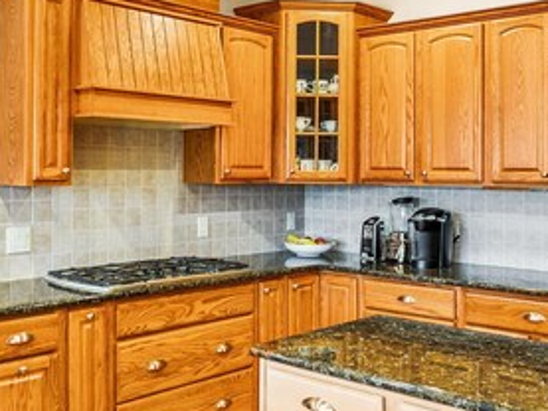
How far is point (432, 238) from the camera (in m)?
4.262
